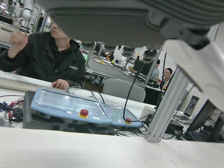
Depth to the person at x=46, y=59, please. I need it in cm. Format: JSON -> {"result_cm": 116.3}
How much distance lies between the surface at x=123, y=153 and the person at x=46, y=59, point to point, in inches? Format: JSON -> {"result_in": 36.8}
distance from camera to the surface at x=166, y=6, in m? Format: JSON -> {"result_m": 0.069}
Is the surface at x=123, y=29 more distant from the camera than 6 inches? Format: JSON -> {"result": false}
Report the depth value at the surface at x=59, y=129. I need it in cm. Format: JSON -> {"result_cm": 53.8}
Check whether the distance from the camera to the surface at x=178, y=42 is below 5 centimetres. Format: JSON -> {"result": false}
